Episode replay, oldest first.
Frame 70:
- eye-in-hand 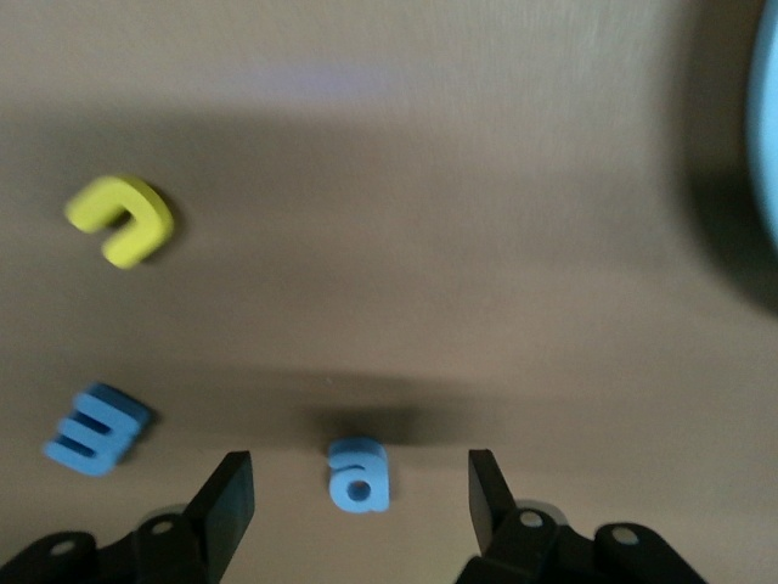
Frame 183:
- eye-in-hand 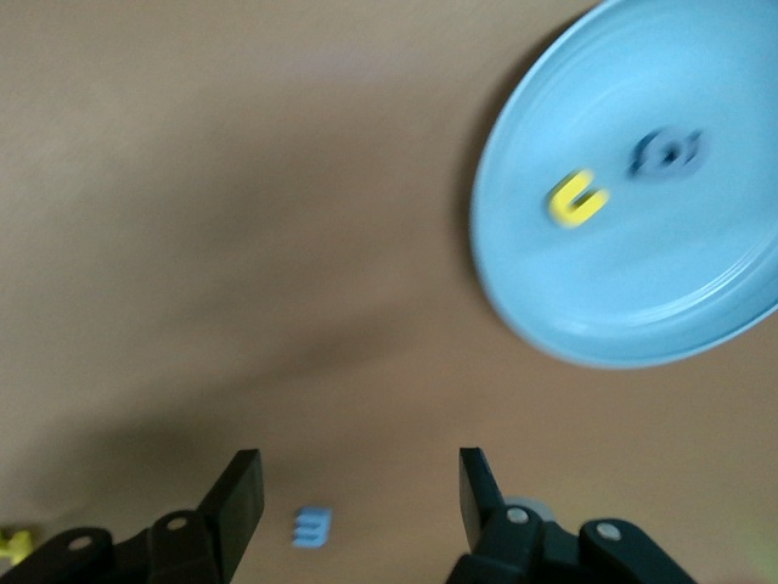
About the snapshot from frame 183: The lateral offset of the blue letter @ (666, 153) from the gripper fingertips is 6 in to the right.
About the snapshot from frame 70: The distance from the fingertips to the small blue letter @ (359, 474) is 1 in.
